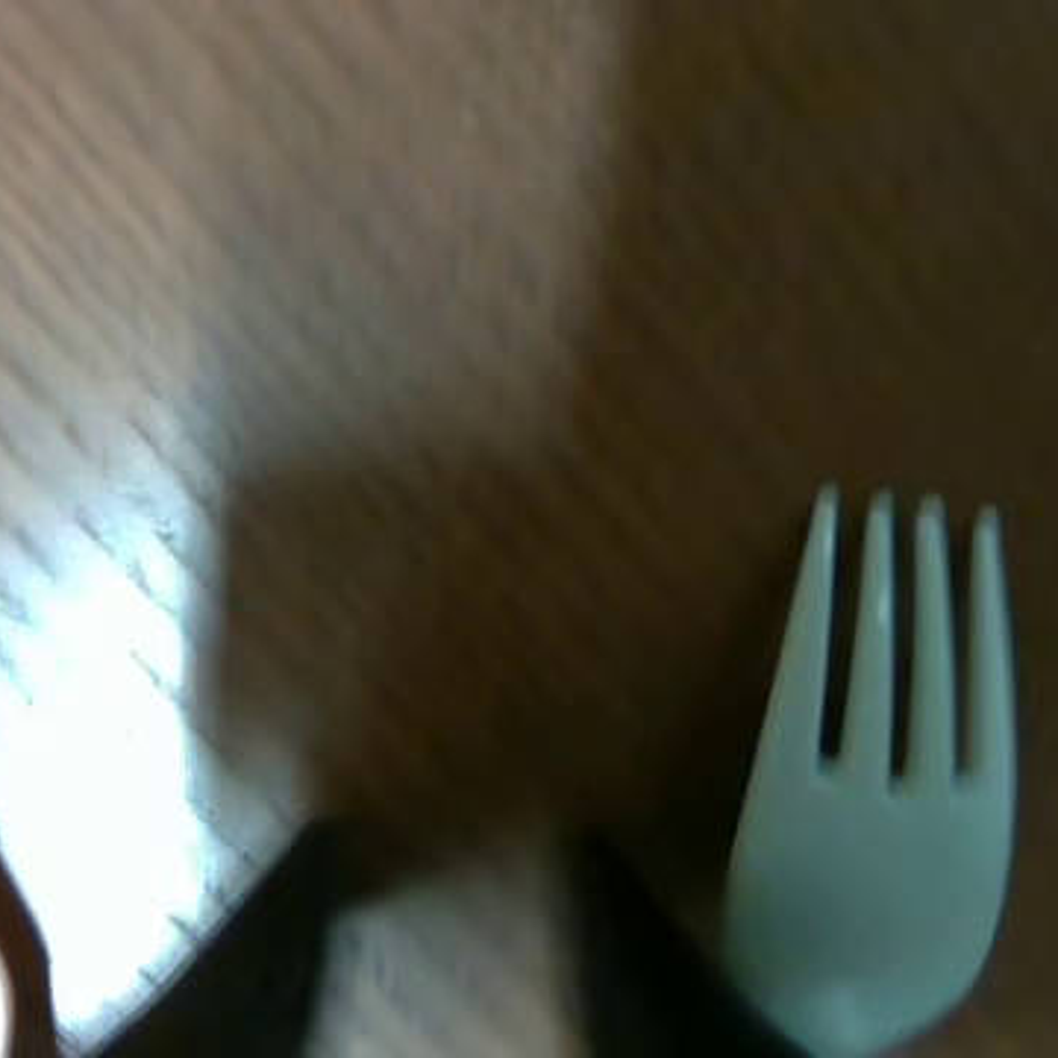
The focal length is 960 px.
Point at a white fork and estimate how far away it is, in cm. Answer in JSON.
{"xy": [865, 883], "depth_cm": 8.4}
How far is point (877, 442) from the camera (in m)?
0.09
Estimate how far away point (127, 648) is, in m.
0.09
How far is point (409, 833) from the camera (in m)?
0.10
